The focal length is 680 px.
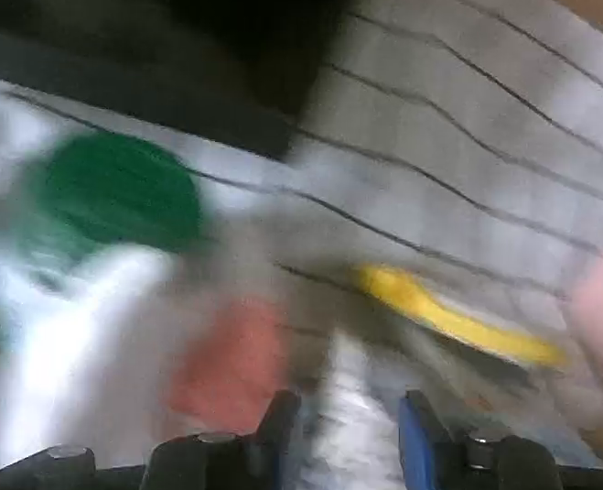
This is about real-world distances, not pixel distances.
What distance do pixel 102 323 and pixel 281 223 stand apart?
0.17m

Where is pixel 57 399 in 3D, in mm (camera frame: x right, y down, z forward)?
(-61, 38, 161)

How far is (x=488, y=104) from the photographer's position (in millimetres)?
390

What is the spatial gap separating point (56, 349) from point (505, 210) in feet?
1.01

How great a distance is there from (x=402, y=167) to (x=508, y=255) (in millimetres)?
103

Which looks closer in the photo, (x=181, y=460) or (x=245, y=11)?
(x=181, y=460)

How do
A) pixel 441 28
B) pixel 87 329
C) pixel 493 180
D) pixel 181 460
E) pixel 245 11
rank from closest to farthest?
pixel 181 460 → pixel 87 329 → pixel 245 11 → pixel 441 28 → pixel 493 180

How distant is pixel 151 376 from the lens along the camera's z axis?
0.613 feet

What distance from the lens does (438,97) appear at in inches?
14.58

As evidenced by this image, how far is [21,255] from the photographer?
0.20 meters

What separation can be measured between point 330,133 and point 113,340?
19.5cm

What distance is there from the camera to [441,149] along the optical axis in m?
0.37

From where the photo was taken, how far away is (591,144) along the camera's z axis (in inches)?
15.94

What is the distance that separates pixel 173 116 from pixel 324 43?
2.36 inches

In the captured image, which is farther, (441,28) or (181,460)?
(441,28)

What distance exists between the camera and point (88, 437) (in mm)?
166

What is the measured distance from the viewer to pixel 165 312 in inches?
7.56

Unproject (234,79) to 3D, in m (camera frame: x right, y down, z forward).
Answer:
(-0.024, -0.058, 0.237)

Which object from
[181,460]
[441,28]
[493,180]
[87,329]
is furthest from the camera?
[493,180]

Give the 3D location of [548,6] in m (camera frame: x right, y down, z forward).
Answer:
(0.130, -0.127, 0.332)

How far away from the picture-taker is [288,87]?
0.24 meters

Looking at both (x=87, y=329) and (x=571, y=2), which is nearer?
(x=87, y=329)

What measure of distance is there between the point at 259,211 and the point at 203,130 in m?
0.09
